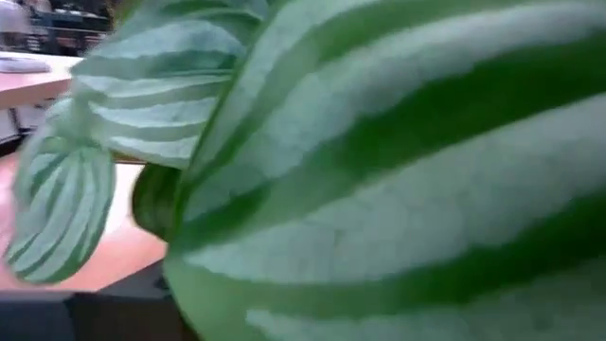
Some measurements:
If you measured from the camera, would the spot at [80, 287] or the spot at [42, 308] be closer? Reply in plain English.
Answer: Of the spot at [80, 287] and the spot at [42, 308], the lower depth value goes to the spot at [42, 308].
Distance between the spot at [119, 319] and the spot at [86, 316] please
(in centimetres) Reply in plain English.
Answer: The vector from the spot at [119, 319] to the spot at [86, 316] has a length of 0.5 cm.
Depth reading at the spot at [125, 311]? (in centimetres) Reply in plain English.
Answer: Seen from the camera, the spot at [125, 311] lies at a depth of 4.2 cm.
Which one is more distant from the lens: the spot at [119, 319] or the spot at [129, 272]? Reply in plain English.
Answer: Checking the spot at [119, 319] against the spot at [129, 272], the farther from the camera turns out to be the spot at [129, 272].
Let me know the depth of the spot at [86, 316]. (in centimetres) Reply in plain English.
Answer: From where the picture was taken, the spot at [86, 316] is about 3.6 cm away.
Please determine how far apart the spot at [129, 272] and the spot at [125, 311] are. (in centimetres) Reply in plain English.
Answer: In the real scene, the spot at [129, 272] and the spot at [125, 311] are separated by 26.1 cm, point to point.
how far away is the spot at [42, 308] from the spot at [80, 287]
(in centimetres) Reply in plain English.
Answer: The spot at [42, 308] lies at a distance from the spot at [80, 287] of about 26.5 cm.
